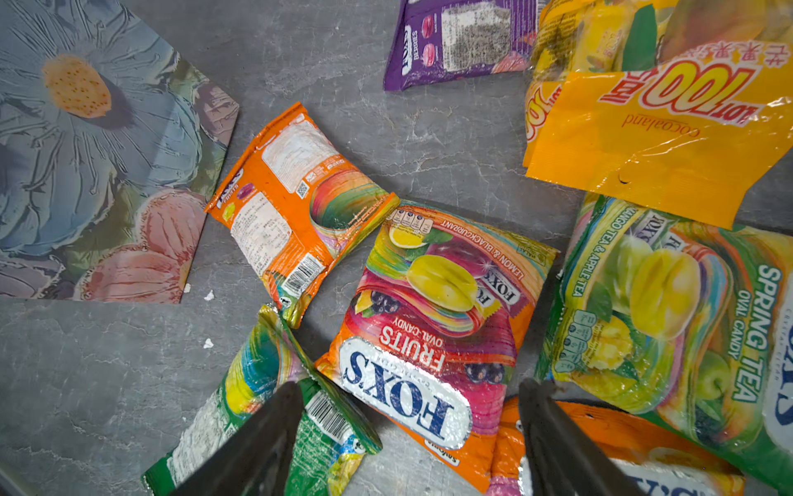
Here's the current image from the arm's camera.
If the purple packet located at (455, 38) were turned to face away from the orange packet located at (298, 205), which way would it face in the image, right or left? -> right
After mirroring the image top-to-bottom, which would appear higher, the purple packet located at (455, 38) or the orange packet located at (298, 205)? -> the orange packet
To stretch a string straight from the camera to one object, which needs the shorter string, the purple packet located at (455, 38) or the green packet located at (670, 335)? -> the green packet
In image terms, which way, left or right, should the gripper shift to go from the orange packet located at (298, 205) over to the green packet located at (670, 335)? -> right
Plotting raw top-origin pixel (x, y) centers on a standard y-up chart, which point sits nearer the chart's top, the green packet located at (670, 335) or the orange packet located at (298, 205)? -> the green packet
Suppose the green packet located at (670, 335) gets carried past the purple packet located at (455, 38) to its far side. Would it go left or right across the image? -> left
